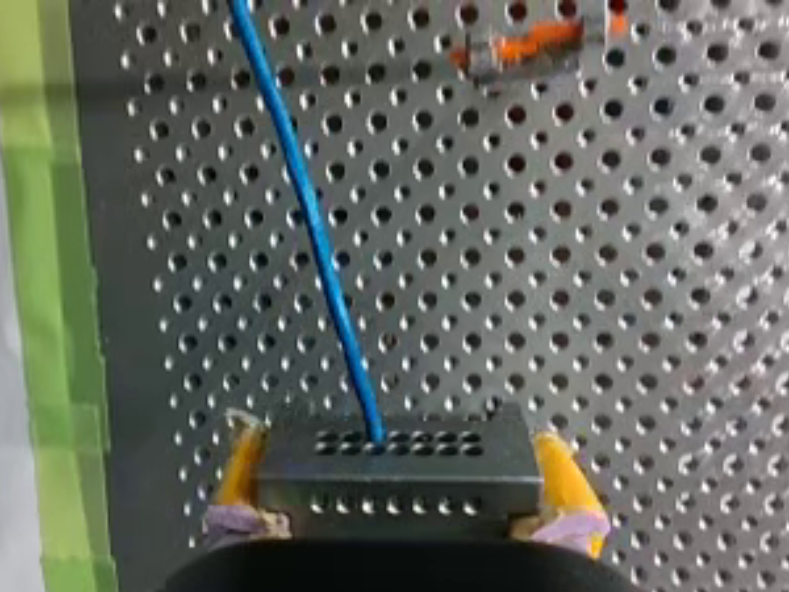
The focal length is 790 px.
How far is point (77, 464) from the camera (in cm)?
42.0
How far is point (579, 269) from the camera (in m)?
0.356
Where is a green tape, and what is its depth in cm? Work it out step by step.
Pixel: (56, 380)
Opposite edges: (22, 318), (95, 311)
Size in the image = sqrt((95 - 22)^2 + (318 - 311)^2) = 73 px
Real size ≈ 3.9 cm
Depth = focal length * real size / size in the image = 790 * 3.9 / 73 = 42.2 cm
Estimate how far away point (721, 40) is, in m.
0.321
